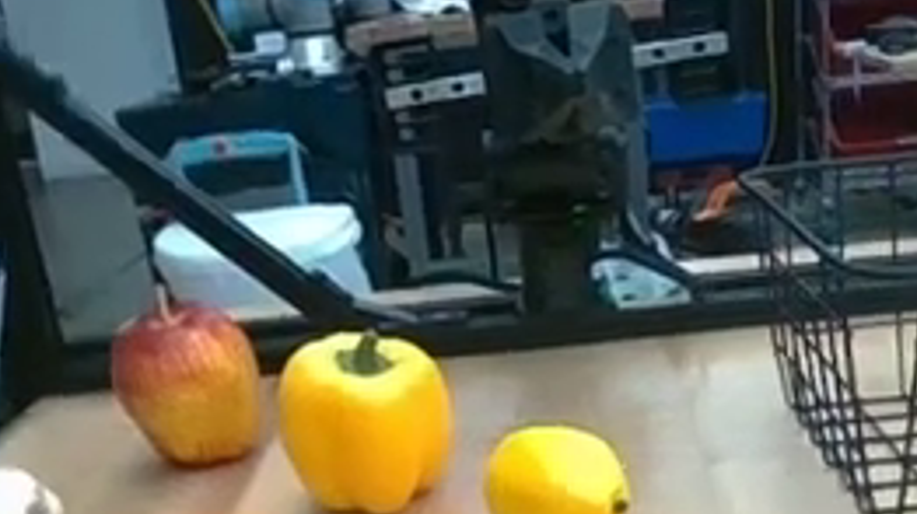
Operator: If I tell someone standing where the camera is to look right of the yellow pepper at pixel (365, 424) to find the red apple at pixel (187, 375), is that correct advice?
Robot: no
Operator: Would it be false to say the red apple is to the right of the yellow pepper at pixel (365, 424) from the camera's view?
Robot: yes
